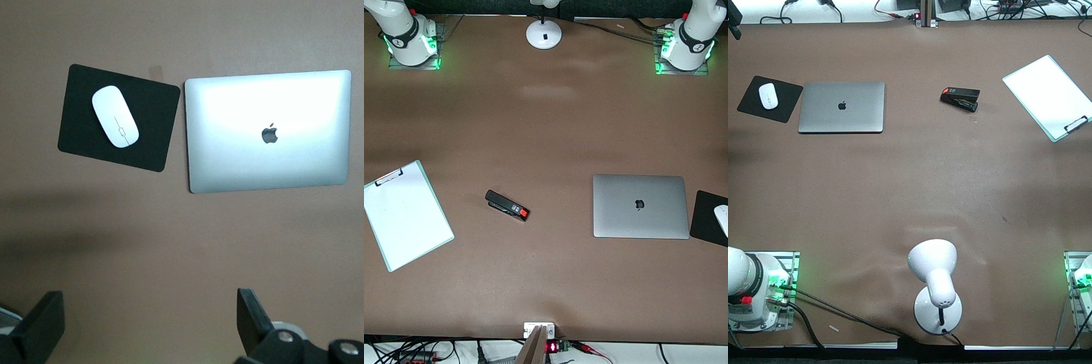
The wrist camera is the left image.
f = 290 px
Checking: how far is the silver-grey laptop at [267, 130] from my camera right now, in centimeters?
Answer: 55.1 centimeters
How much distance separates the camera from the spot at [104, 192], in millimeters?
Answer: 564 millimeters
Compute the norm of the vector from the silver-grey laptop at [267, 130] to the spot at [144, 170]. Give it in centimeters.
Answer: 24.0 centimeters
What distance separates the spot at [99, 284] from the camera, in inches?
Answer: 23.4 inches
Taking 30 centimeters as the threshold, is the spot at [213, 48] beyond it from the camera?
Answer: yes
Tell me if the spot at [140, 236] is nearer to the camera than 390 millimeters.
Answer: no
